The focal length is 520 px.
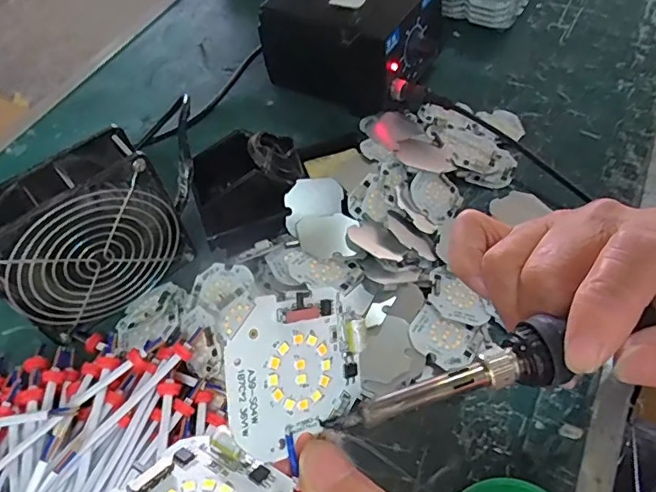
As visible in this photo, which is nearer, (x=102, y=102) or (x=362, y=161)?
(x=362, y=161)

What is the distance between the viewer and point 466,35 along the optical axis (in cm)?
56.4

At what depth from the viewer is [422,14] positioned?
47.4 centimetres

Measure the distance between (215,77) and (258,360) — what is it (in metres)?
0.470

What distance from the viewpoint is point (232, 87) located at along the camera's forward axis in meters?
0.545

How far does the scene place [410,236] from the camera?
39.7cm

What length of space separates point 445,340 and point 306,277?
0.345ft

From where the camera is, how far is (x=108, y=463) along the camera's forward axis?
313 millimetres

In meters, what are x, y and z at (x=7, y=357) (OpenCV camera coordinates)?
(-0.234, 0.082, 0.389)

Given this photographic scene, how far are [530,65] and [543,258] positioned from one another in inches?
16.61

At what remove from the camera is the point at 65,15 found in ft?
6.596

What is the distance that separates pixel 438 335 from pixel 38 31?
216.2 centimetres

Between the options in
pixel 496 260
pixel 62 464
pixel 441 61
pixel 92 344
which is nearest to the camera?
pixel 496 260

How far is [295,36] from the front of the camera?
47.9 centimetres

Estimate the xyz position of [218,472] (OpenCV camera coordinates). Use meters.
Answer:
(-0.030, 0.063, 0.145)

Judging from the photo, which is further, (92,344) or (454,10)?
(454,10)

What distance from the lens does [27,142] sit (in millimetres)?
524

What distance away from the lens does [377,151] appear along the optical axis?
44.2cm

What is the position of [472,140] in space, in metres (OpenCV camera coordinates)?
(0.130, -0.096, 0.467)

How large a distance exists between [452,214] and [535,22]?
29.5 cm

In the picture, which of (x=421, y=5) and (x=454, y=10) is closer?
(x=421, y=5)

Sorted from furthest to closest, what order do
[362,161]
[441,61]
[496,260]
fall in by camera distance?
[441,61], [362,161], [496,260]

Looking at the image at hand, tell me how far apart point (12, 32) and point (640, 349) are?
2.333 m
